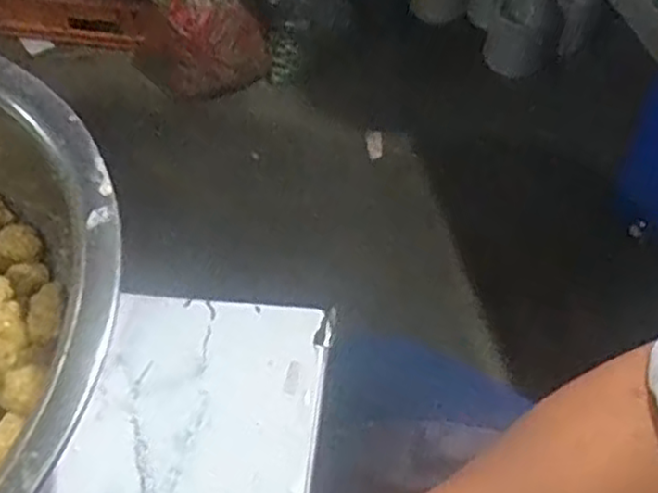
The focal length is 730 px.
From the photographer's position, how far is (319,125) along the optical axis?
150.8 centimetres

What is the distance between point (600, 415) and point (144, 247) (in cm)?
155.6

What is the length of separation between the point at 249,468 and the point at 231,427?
27 mm

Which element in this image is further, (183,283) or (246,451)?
(183,283)

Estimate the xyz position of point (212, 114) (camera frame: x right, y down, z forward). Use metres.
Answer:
(-0.242, -0.278, 1.538)

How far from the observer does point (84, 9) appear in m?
1.584

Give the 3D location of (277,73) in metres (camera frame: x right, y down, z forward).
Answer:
(-0.109, -0.372, 1.561)

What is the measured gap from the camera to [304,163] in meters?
1.510

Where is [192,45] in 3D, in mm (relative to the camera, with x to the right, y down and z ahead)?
(-271, -402, 1460)

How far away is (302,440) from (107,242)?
0.167 metres

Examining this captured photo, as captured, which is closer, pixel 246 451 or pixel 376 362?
pixel 246 451

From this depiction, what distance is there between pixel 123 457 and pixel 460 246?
1.124 metres

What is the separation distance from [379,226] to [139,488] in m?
1.127

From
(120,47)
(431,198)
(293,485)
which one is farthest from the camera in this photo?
(120,47)

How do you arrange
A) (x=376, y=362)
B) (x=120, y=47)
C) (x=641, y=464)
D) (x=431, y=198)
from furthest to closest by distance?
(x=120, y=47), (x=431, y=198), (x=376, y=362), (x=641, y=464)

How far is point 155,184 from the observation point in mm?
1685

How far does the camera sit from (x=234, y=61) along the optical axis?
58.93 inches

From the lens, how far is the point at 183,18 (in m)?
1.429

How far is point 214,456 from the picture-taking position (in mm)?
429

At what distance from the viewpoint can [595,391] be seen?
317mm

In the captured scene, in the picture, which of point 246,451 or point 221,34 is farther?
point 221,34

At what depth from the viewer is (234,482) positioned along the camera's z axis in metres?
0.422

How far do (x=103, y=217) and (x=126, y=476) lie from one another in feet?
0.495
